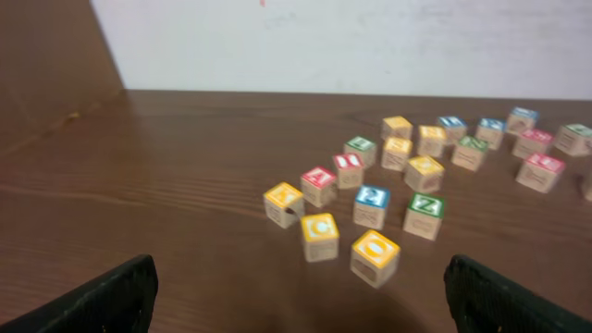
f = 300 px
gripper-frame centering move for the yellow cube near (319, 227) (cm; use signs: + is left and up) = -2.0, -9.7
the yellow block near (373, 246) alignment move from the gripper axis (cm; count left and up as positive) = -6.4, -10.0
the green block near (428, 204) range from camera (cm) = 29.0
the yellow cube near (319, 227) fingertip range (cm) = 18.1
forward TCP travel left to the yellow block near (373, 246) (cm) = 12.7
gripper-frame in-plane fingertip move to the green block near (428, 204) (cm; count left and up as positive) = -12.7, -8.8
